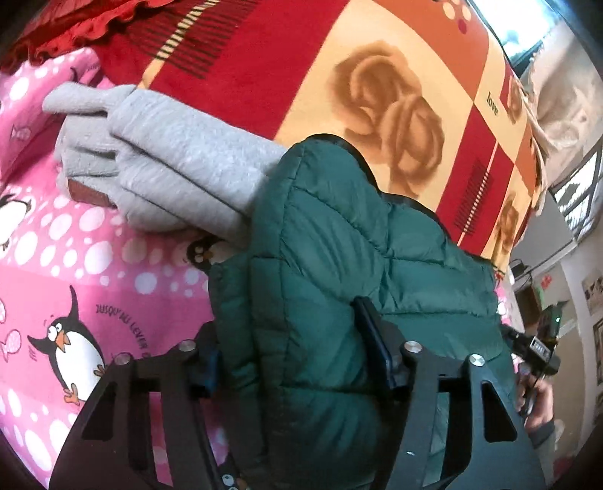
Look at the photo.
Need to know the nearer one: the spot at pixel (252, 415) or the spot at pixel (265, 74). spot at pixel (252, 415)
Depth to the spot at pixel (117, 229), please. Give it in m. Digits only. 0.117
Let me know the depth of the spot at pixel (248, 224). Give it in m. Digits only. 0.149
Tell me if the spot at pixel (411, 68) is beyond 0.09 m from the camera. Yes.
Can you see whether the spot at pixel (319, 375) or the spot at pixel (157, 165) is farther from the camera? spot at pixel (157, 165)
